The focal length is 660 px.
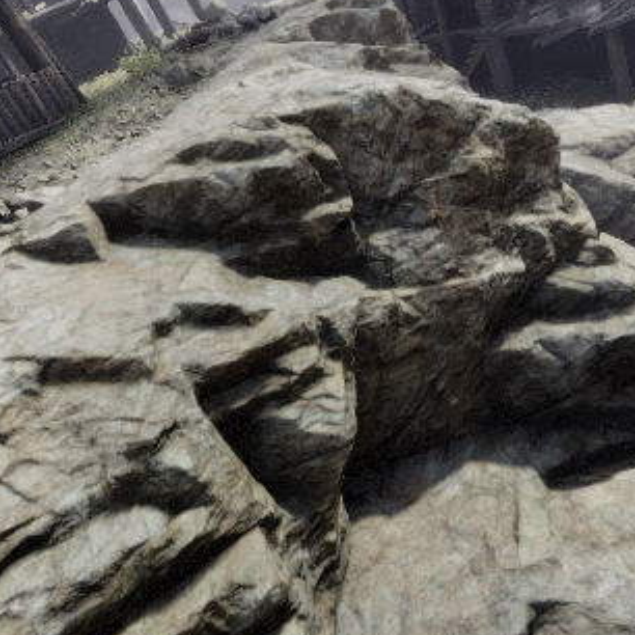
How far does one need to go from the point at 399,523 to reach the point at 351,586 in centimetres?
97

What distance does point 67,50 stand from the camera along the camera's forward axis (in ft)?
74.9

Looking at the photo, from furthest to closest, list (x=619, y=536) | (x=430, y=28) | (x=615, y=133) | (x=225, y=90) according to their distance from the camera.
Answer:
(x=430, y=28)
(x=615, y=133)
(x=225, y=90)
(x=619, y=536)

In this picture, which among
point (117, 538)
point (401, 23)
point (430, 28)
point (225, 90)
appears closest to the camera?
point (117, 538)

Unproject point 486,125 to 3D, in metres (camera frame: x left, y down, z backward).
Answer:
(-2.09, -2.36, -8.07)

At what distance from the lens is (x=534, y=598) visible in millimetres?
6436

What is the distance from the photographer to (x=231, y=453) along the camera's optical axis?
5.53 metres

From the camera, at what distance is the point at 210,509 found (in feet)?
16.3

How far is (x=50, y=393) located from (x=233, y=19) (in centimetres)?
1424

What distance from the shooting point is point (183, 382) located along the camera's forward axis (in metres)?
5.28

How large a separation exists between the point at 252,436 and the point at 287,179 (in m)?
2.82

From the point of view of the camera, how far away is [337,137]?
7753 millimetres

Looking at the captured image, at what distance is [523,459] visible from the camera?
320 inches

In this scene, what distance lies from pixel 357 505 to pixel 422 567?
1017 millimetres

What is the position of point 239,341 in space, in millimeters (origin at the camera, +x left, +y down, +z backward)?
(654, 201, -5721)

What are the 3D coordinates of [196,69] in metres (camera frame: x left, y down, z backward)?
(2.27, -4.70, -12.68)

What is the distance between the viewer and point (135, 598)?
4466 mm

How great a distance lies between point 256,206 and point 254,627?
4.08m

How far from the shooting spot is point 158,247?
6.73 m

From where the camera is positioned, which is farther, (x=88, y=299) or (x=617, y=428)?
(x=617, y=428)

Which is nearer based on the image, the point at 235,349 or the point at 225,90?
the point at 235,349

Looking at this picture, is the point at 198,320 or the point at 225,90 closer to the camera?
the point at 198,320

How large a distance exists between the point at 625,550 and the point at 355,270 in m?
4.16
